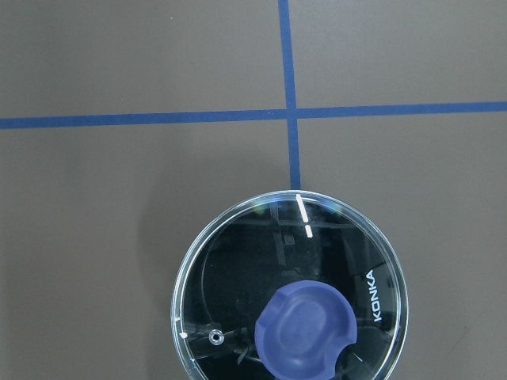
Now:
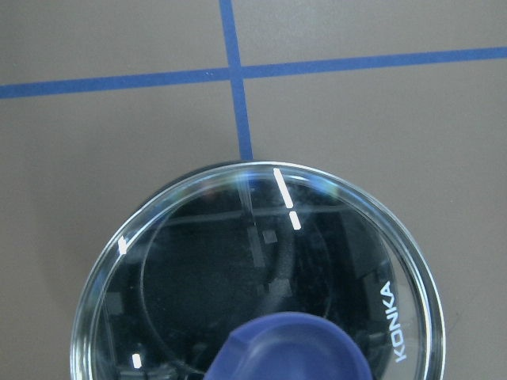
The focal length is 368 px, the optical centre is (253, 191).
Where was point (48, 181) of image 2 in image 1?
[140, 191]
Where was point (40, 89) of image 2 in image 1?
[138, 119]
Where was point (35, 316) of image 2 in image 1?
[121, 296]
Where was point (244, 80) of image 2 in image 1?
[298, 119]
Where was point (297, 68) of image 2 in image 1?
[342, 112]
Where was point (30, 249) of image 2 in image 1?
[122, 244]
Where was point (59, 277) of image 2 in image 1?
[142, 267]
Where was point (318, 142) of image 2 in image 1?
[355, 173]
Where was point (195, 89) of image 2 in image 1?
[258, 125]
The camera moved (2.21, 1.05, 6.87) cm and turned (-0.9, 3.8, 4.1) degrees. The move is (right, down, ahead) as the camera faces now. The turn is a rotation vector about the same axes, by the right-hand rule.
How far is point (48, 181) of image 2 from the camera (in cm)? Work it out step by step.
Match in image 1: (140, 191)
Lens distortion: small
Corrected for the turn = (140, 191) rotated by (0.9, -3.8, -4.1) degrees = (113, 194)
Parallax in x = 113 − 48 = 65 px
Pixels from centre = 113 − 253 = -140 px
Depth = (focal length × move right − pixels from centre × move ahead) ÷ parallax = (368 × 2.21 − (-140) × 6.87) ÷ 65 = (813.28 − (-961.8)) ÷ 65 = 1775.08 ÷ 65 = 27.3 cm
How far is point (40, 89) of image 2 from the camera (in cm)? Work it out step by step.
Match in image 1: (138, 119)
Lens distortion: small
Corrected for the turn = (138, 119) rotated by (0.9, -3.8, -4.1) degrees = (105, 121)
Parallax in x = 105 − 40 = 65 px
Pixels from centre = 105 − 253 = -148 px
Depth = (focal length × move right − pixels from centre × move ahead) ÷ parallax = (368 × 2.21 − (-148) × 6.87) ÷ 65 = (813.28 − (-1016.76)) ÷ 65 = 1830.04 ÷ 65 = 28.2 cm
